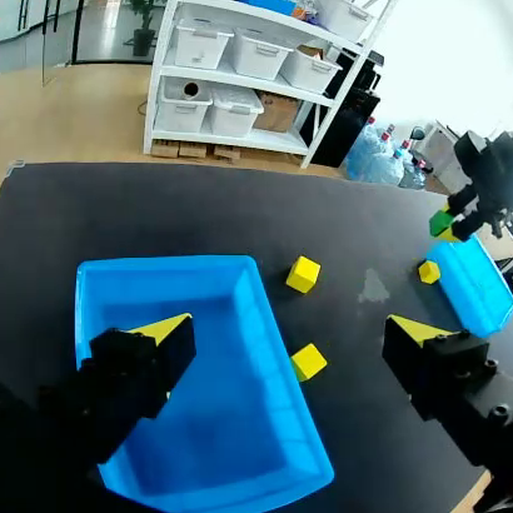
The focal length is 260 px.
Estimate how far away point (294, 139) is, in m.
1.793
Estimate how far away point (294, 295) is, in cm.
32.7
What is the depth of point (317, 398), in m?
0.245
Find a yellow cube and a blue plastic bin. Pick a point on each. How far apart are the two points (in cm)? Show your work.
Yellow cube: at (303, 277), depth ≈ 31.7 cm
Blue plastic bin: at (474, 305), depth ≈ 38.4 cm
Offset across the image ≈ 34.1 cm
Depth offset = 38.4 − 31.7 = 6.7 cm
Straight-line distance = √(offset across the image² + depth offset²) = √(34.1² + 6.7²) = 34.8 cm
